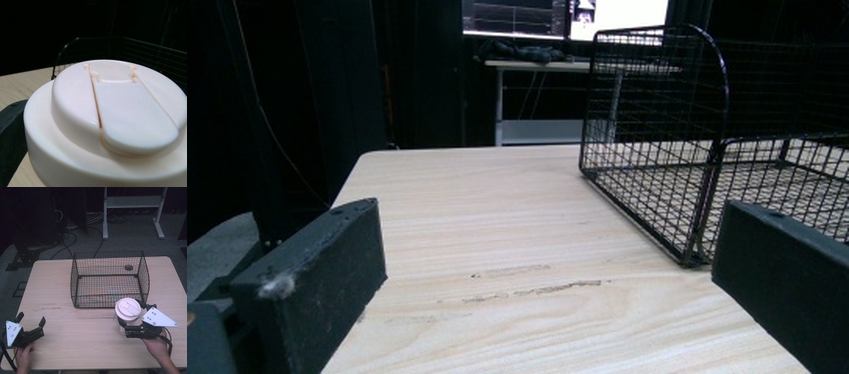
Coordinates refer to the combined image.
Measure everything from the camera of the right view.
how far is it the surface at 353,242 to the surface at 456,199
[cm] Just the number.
28.7
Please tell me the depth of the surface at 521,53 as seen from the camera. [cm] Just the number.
154.4
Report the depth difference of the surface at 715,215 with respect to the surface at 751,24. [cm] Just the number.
-158.1
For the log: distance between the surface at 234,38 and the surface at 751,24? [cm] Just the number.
243.2
